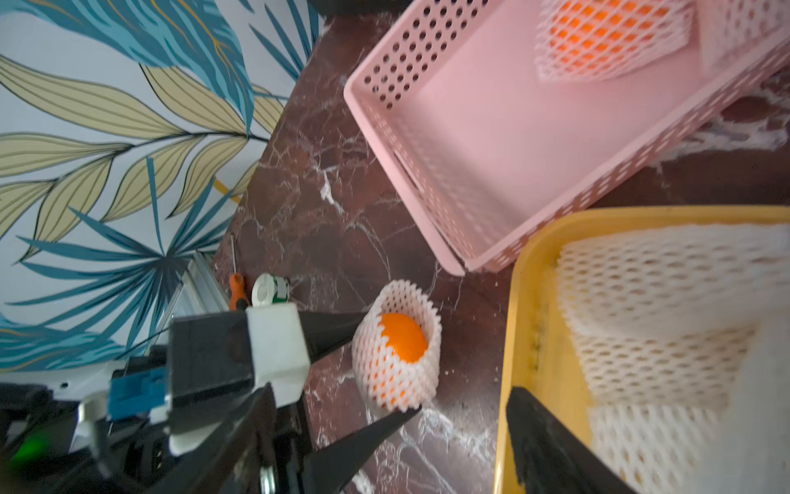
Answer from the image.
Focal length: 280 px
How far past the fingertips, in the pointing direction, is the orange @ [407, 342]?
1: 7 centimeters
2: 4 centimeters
1
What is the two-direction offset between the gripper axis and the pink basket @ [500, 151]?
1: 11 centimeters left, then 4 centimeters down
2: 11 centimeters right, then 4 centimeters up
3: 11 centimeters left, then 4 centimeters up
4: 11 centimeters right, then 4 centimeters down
2
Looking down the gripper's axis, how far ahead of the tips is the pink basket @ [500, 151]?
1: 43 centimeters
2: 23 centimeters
2
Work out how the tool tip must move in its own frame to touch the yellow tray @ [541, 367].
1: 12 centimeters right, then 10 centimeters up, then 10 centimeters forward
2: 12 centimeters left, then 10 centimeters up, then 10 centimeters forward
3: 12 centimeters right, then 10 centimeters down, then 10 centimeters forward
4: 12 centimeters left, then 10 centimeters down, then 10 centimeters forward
3
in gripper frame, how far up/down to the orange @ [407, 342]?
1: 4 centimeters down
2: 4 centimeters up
1
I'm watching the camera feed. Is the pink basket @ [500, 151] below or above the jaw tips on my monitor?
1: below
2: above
2
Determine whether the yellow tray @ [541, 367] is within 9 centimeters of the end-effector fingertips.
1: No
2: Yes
1
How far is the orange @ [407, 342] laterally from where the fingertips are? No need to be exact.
1 centimeter right
